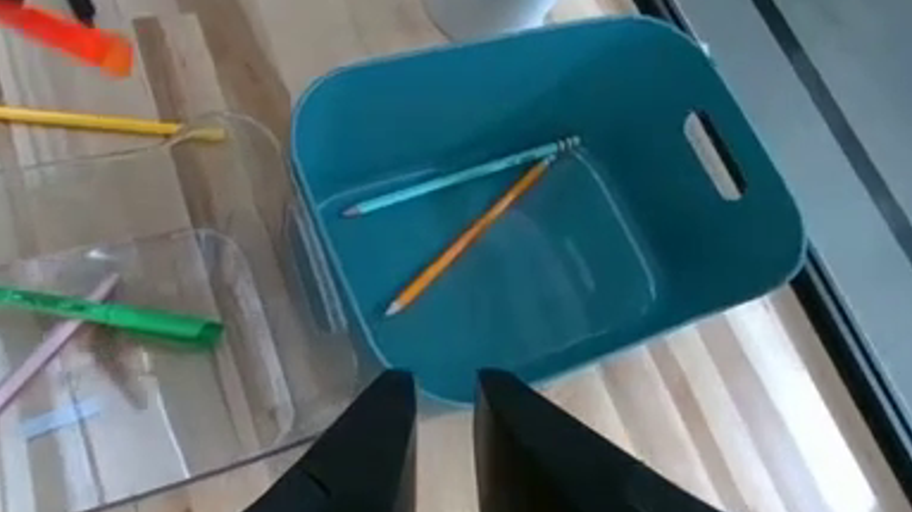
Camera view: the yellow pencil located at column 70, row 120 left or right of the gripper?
Left, I think.
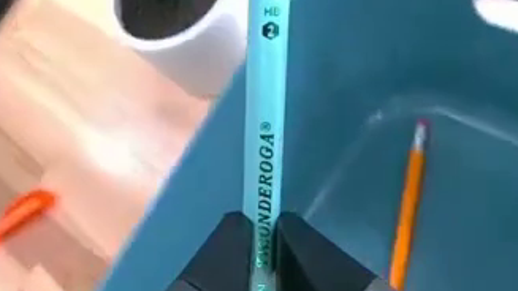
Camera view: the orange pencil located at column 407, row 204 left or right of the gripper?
Right, I think.
